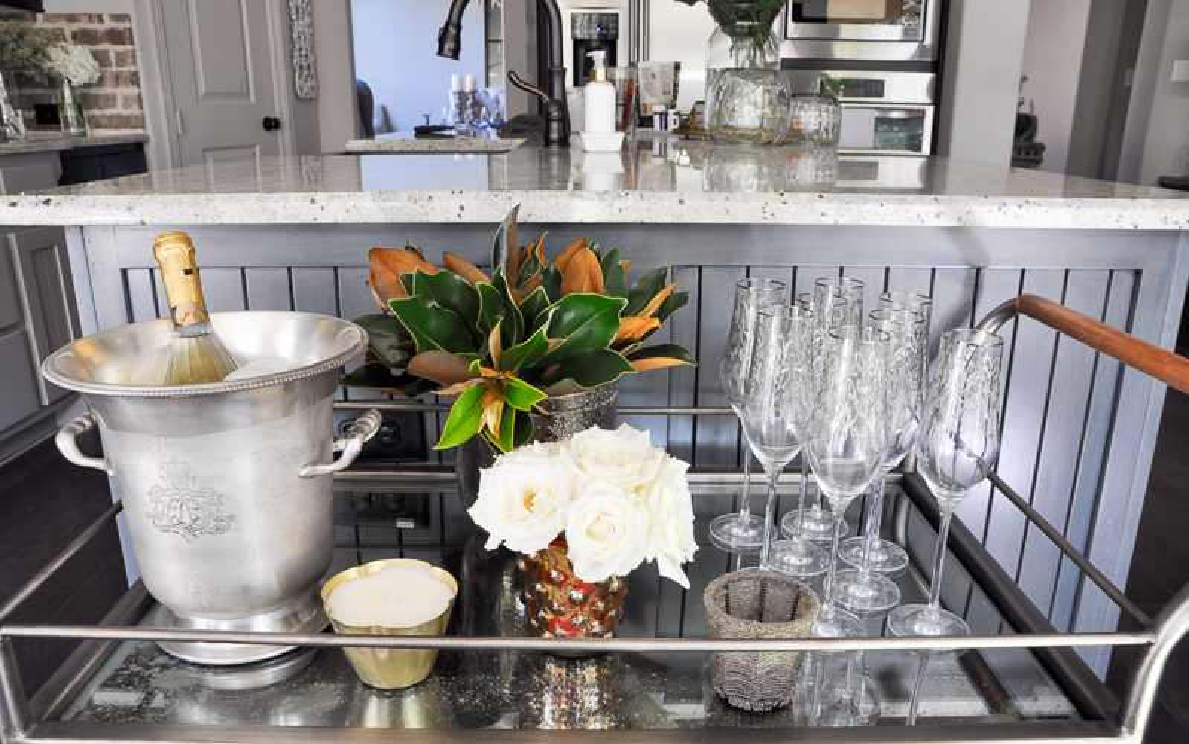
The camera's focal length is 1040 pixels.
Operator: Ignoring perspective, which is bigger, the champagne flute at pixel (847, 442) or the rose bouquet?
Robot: champagne flute
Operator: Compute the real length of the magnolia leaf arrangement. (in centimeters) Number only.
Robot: 25.6
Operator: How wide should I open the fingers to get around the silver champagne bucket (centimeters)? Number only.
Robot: 25.6
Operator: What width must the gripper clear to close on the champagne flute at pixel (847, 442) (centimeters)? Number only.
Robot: 6.0
